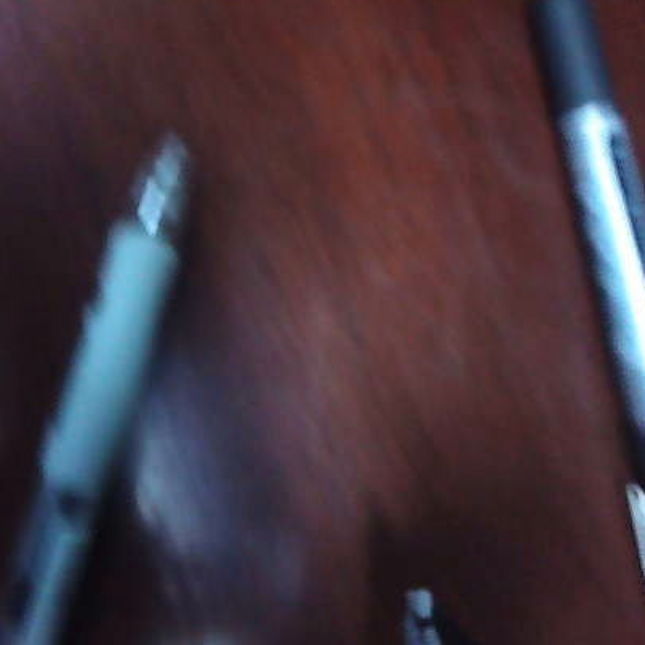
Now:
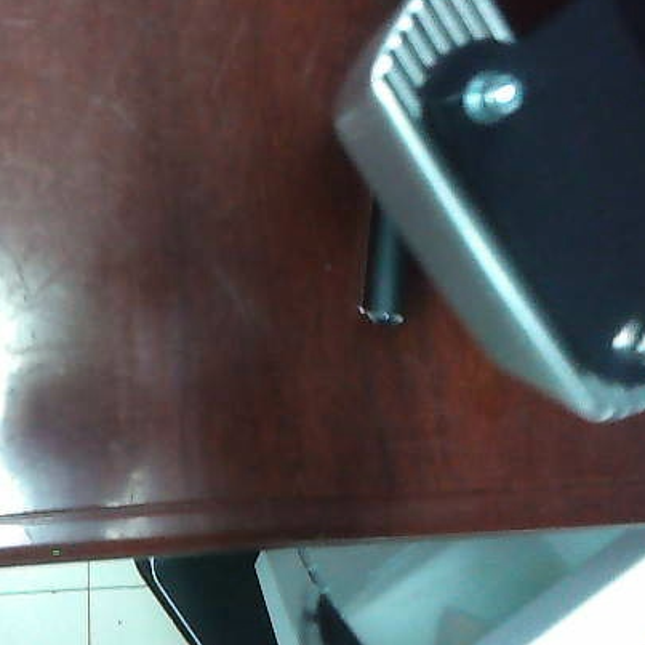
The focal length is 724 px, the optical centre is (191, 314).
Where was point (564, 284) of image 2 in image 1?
moved
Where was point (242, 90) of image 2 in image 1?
[357, 424]
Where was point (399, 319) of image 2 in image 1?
moved
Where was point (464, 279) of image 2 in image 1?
moved
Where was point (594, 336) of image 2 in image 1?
moved
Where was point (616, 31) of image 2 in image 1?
moved
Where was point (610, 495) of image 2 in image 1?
out of view
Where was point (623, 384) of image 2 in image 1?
out of view
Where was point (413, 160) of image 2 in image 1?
moved
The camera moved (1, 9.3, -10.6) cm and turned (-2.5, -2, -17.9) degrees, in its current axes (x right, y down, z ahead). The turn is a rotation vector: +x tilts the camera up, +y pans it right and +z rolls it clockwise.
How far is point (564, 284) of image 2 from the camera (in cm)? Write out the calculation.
Same point in image 1: it moved, so can't triangulate
Estimated depth ≈ 10.4 cm
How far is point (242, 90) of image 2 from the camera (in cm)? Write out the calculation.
Same point in image 1: (357, 424)
Lens distortion: small
With the camera's turn undone = (357, 424) rotated by (2.5, 2, 17.9) degrees = (345, 443)
Shift in y = 443 - 90 = 353 px
Pixels from centre = 443 - 314 = 129 px
Depth = (focal length × move down - pixels from centre × move ahead) / shift = (724 × 9.3 - 129 × (-10.6)) / 353 = (6733.2 - (-1367.4)) / 353 = 8100.6 / 353 = 22.9 cm
